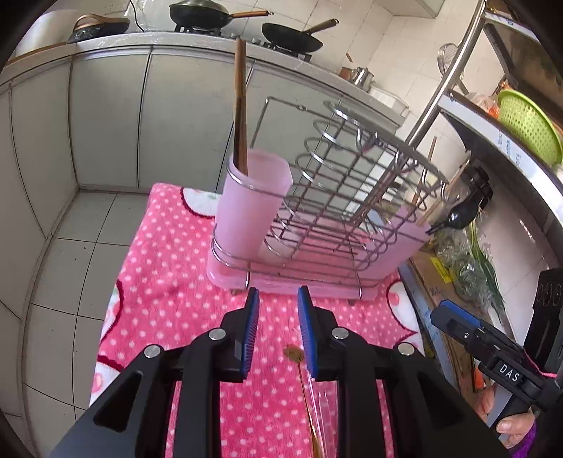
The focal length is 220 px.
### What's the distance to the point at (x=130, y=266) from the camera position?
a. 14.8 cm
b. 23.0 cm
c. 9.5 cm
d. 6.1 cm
b. 23.0 cm

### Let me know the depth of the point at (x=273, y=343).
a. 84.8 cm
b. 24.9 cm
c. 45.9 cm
b. 24.9 cm

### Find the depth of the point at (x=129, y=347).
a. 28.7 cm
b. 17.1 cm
b. 17.1 cm

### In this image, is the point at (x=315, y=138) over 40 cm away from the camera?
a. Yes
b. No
a. Yes

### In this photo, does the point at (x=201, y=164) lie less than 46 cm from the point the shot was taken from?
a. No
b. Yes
a. No

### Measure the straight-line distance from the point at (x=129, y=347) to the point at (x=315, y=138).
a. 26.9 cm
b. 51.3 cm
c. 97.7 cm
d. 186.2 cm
c. 97.7 cm

